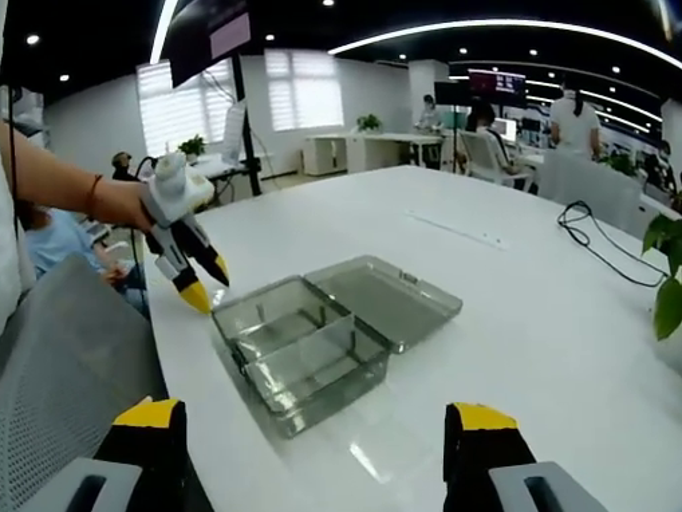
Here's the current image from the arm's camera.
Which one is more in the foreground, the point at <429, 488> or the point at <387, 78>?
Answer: the point at <429, 488>
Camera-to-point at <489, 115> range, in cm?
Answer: about 173 centimetres
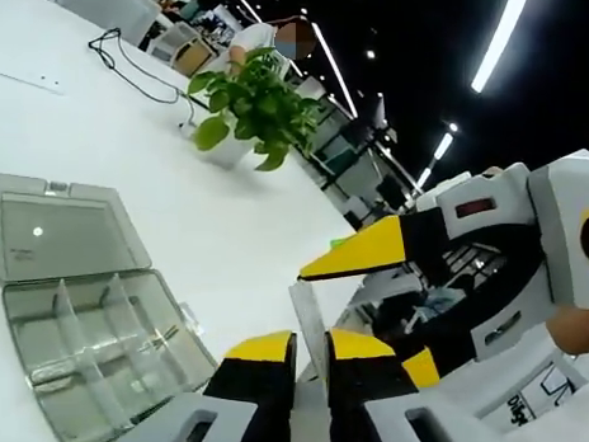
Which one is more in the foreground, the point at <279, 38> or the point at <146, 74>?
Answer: the point at <146, 74>
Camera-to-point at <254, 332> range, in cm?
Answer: about 35 centimetres
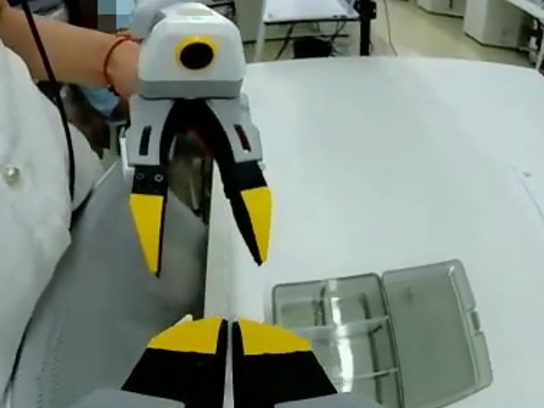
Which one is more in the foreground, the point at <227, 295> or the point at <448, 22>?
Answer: the point at <227, 295>
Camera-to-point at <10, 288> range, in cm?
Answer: about 14 centimetres
